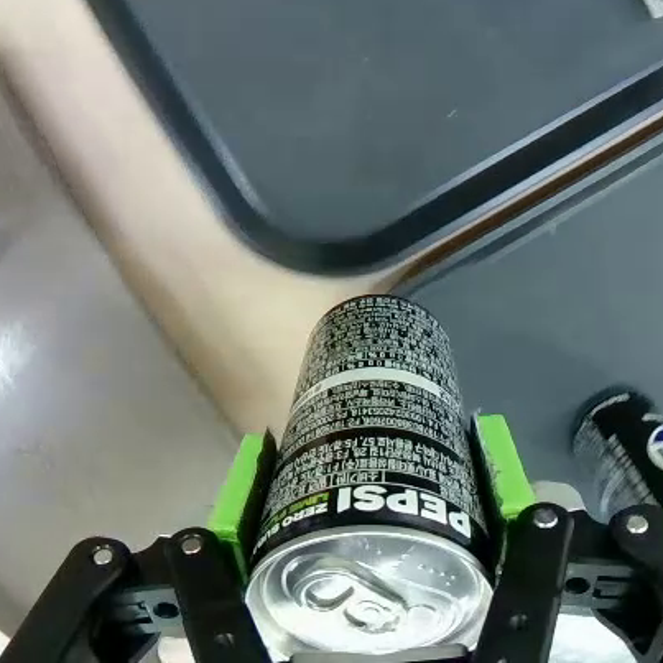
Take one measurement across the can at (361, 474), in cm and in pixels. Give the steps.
Actual size ≈ 4.5 cm
Endpoints: (272, 478), (473, 471)
Size in the image = √((473 − 272)² + (478 − 471)²) = 201 px
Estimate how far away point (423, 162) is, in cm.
25.4
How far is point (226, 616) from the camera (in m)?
0.084
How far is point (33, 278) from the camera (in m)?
0.271
